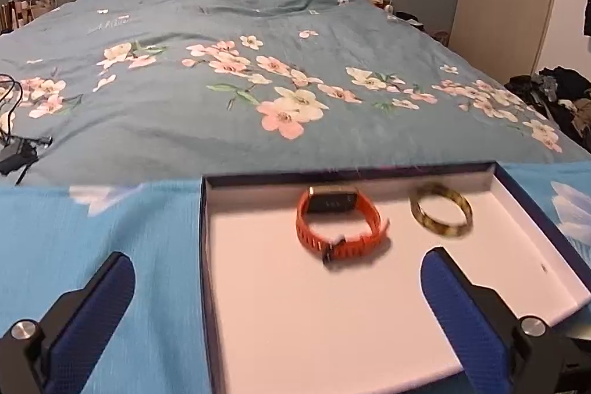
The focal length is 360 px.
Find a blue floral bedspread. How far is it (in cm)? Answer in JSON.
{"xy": [174, 71], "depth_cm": 59.9}
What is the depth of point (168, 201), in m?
0.29
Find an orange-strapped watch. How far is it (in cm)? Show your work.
Position in the image: (323, 200)
Opposite edges: (303, 193), (371, 252)
Size in pixels = sqrt((371 - 303)^2 + (252 - 193)^2) = 90 px
True size ≈ 6.9 cm
Distance = focal length * true size / size in pixels = 360 * 6.9 / 90 = 27.6 cm
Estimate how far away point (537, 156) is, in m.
0.57
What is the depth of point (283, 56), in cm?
86.2
